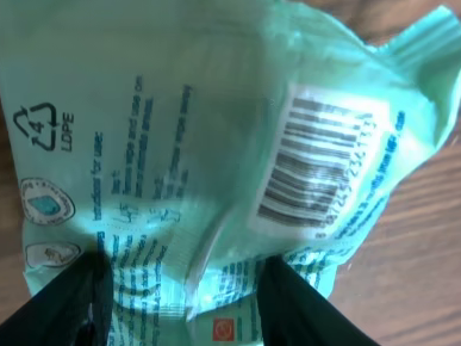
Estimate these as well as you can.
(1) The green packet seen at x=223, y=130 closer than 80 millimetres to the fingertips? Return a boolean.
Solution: True
